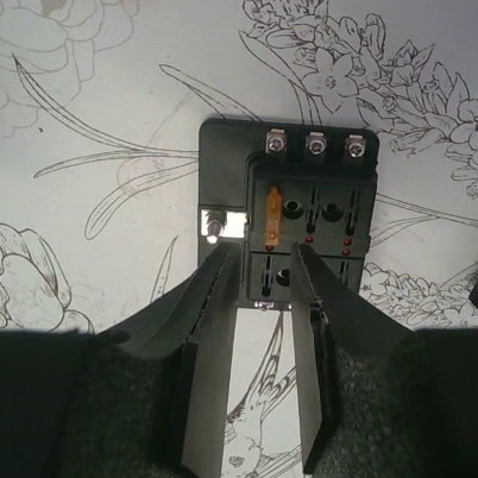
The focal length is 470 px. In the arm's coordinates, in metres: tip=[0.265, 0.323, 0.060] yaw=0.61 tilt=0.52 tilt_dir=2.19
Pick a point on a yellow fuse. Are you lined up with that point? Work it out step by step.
Yellow fuse: pixel (274, 197)
Where the gripper would land: (257, 213)
Offset right in the picture ≈ 0.007 m
Offset up in the picture ≈ 0.008 m
Picture right, in the arm's axes = (cos(yaw), sin(yaw)) = (cos(0.61), sin(0.61)) = (0.820, 0.573)
Picture up, in the arm's axes = (-sin(yaw), cos(yaw)) = (-0.573, 0.820)
Move = offset right · picture right + offset up · picture up = 0.007 · (0.820, 0.573) + 0.008 · (-0.573, 0.820) = (0.001, 0.011) m
Goal = tip + move = (0.265, 0.323) + (0.001, 0.011) = (0.266, 0.334) m
Length of the move = √(0.001² + 0.011²) = 0.011 m
Lined up (within 0.02 m)? 0.011 < 0.02, so yes
